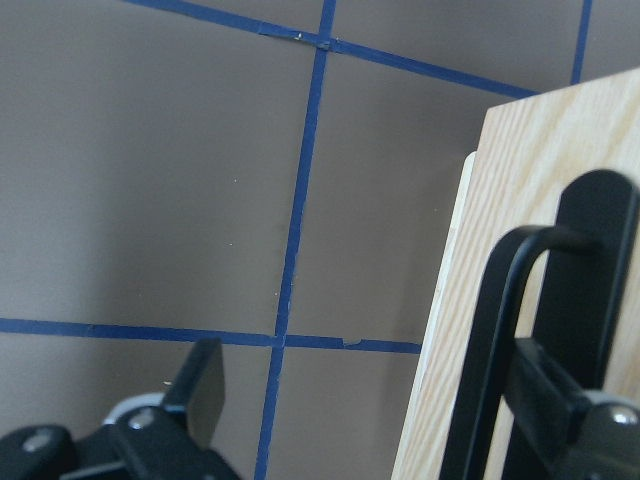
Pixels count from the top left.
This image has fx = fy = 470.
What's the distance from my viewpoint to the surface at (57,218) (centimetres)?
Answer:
About 32.5 centimetres
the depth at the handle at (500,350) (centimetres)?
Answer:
About 13.7 centimetres
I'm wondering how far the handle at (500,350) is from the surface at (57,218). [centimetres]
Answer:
About 30.8 centimetres
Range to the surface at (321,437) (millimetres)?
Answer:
About 396 millimetres
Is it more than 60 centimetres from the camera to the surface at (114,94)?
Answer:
Nope
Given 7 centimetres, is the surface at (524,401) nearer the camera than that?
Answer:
Nope
